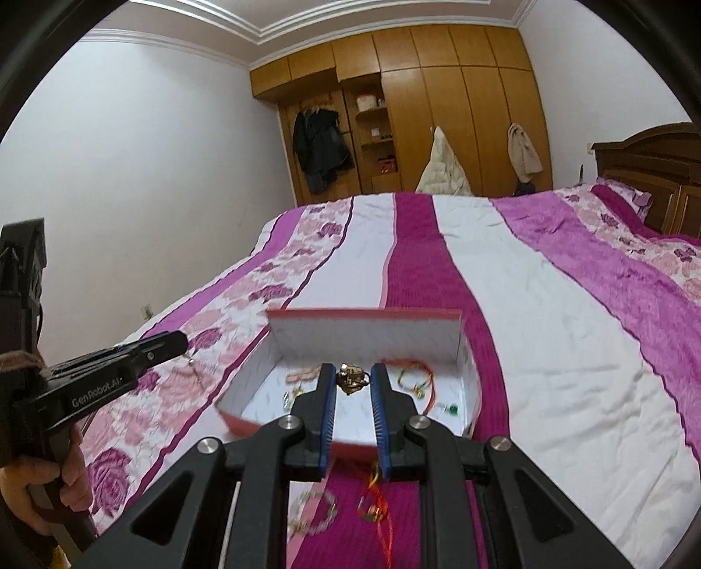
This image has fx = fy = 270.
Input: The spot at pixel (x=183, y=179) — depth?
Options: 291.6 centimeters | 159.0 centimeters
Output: 159.0 centimeters
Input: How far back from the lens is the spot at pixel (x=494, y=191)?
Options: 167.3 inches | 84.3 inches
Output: 84.3 inches
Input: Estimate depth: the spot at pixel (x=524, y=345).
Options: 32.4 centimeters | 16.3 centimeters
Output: 32.4 centimeters
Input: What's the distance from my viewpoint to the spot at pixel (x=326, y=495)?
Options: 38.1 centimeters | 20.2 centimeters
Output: 20.2 centimeters
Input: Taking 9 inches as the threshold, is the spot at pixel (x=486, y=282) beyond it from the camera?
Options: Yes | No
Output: Yes
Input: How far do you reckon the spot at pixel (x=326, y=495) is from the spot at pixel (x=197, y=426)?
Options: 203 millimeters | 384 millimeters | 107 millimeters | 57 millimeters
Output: 203 millimeters
